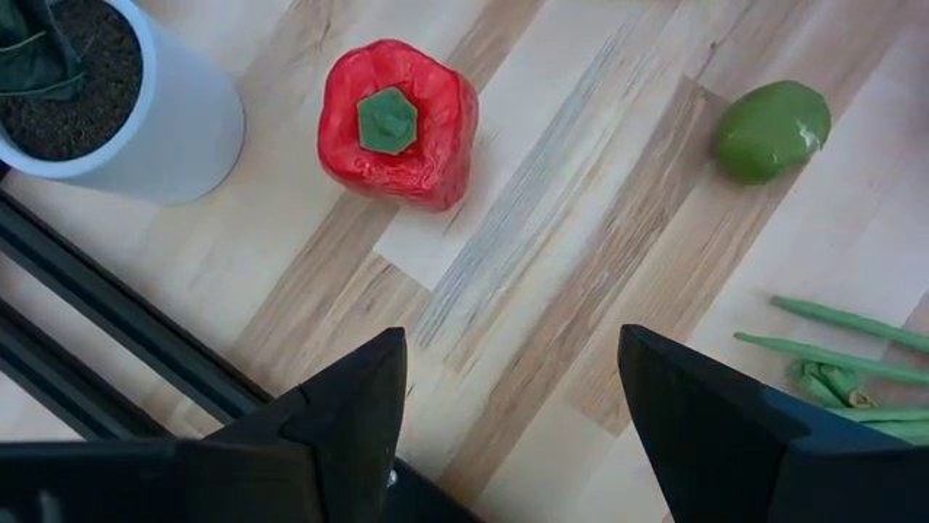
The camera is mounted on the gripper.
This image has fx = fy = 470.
Operator: If the arm slides the green lime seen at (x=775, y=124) to the left in the image, does that move it toward or away from the red pepper seen at (x=398, y=121)?
Robot: Toward
Operator: After turning the image 90 degrees counterclockwise, is the green lime above or below the spiky green plant seen at (x=39, y=60)?
Robot: Above
Operator: Is the red pepper seen at (x=398, y=121) the wrong answer to 'which is more to the right in this image, the red pepper seen at (x=398, y=121) or the small potted plant seen at (x=124, y=116)?'
Robot: No
Operator: If the gripper sweeps from the far right of the camera view to the far left, does it pass the small potted plant seen at (x=124, y=116) before or after passing its current position?
Robot: After
